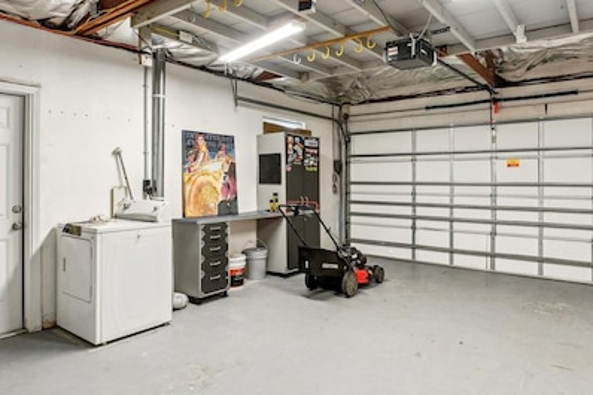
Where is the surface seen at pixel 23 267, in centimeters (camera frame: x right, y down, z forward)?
(-245, 62, 384)

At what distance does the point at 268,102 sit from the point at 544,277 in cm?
476

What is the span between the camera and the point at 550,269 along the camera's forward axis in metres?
5.33

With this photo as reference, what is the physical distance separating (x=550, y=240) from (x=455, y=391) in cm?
379

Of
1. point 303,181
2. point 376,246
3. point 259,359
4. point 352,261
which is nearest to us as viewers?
point 259,359

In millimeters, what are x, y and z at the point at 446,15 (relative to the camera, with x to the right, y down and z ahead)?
(1332, -1607, 3297)

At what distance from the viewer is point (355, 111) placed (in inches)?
288

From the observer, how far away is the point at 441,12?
3212 millimetres

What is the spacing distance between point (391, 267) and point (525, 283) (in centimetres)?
189

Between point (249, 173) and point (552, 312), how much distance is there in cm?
414

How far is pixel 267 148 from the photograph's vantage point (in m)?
5.81

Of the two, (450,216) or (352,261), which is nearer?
(352,261)

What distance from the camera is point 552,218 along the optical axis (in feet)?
17.3

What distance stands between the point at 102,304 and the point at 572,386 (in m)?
3.57

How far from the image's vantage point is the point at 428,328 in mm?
3616

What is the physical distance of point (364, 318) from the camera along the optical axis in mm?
3937

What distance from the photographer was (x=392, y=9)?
11.4 feet

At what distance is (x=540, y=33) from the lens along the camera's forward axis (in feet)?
11.9

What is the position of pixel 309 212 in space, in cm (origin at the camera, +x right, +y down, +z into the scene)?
(21, 20, 579)

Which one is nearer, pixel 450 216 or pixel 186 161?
pixel 186 161

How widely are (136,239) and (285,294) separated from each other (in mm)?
1902

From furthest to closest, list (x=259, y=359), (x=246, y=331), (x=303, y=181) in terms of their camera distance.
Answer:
(x=303, y=181), (x=246, y=331), (x=259, y=359)
